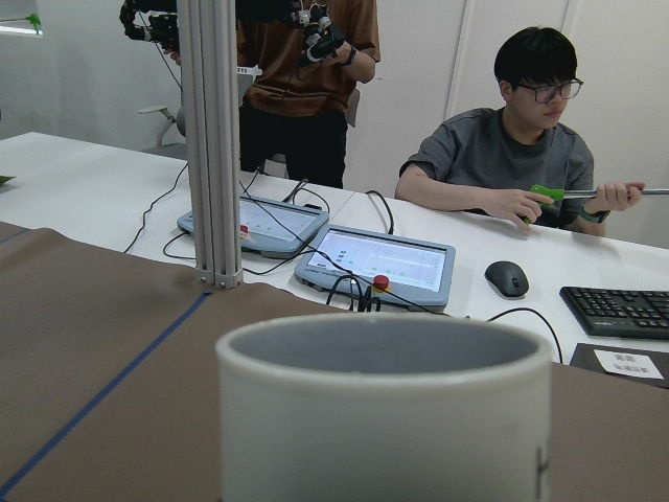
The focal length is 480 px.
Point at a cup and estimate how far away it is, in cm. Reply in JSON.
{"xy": [347, 407], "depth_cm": 9.5}
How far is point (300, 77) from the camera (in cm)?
164.3
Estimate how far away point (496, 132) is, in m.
1.38
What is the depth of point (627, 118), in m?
2.20
